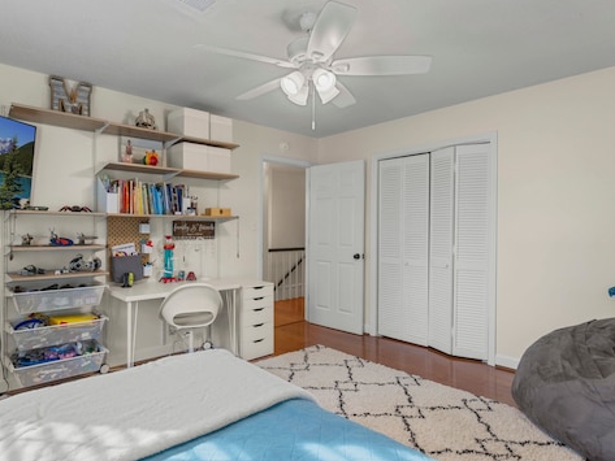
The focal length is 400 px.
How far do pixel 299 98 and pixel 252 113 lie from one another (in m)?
1.82

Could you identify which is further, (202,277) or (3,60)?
(202,277)

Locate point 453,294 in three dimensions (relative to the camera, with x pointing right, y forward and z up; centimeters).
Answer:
(139, 391, -61)

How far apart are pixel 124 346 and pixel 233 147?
2.07 metres

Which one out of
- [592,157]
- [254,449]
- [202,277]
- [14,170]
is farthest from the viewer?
[202,277]

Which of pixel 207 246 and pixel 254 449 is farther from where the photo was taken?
pixel 207 246

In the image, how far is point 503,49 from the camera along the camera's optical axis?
8.86ft

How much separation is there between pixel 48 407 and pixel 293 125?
374 centimetres

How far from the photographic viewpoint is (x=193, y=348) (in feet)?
11.9

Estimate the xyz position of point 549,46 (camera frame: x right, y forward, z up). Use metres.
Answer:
(1.57, 2.66, 1.20)

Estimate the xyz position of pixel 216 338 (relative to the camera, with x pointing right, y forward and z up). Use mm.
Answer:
(-915, 3928, -1074)

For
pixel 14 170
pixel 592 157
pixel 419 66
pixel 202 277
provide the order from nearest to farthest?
1. pixel 419 66
2. pixel 14 170
3. pixel 592 157
4. pixel 202 277

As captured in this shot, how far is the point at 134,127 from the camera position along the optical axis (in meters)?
3.21

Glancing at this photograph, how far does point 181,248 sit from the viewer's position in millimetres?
3811

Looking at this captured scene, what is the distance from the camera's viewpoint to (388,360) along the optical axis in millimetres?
3734

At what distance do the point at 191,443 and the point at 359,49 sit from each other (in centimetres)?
244

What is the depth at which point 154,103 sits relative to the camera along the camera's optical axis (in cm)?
361

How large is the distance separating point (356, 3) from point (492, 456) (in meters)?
2.51

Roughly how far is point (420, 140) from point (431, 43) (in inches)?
64.9

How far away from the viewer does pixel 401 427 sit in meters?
2.44

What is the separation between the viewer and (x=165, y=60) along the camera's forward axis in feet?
9.05

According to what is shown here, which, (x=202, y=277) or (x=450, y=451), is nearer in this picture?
(x=450, y=451)

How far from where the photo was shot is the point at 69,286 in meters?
2.99
